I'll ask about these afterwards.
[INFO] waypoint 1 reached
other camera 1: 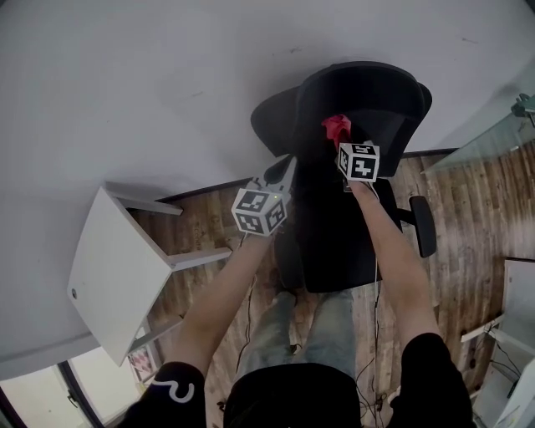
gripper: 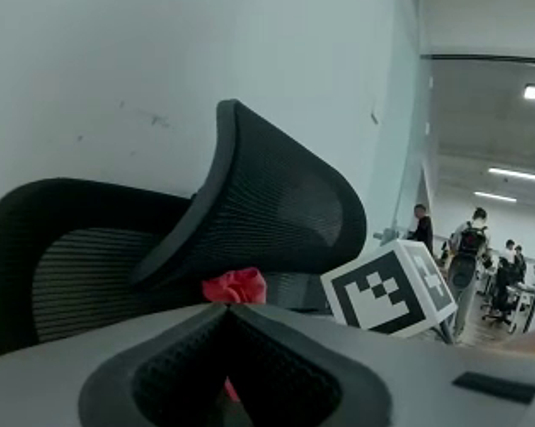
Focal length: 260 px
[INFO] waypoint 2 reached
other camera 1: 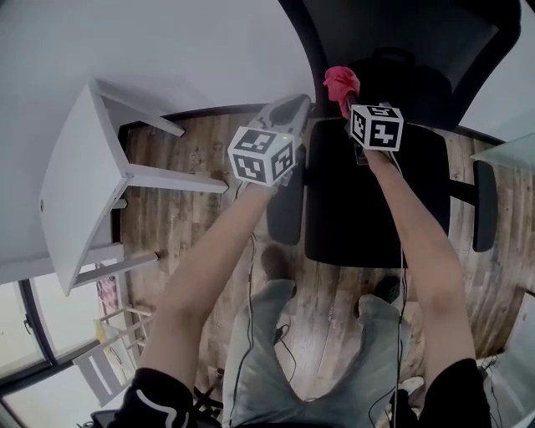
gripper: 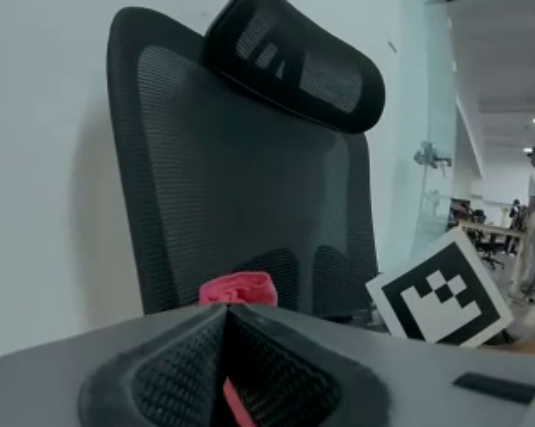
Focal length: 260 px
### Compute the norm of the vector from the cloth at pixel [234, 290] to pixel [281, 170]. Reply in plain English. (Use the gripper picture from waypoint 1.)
A straight line from the cloth at pixel [234, 290] to pixel [281, 170] would be 5.3 inches long.

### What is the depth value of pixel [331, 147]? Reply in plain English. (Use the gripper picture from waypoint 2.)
Pixel [331, 147] sits 17.2 inches from the camera.

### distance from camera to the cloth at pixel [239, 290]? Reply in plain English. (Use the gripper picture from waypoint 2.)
The estimated depth of the cloth at pixel [239, 290] from the camera is 8.7 inches.

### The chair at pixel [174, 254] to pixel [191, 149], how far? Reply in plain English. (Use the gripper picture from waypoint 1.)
As the crow flies, the chair at pixel [174, 254] to pixel [191, 149] is 8.4 inches.

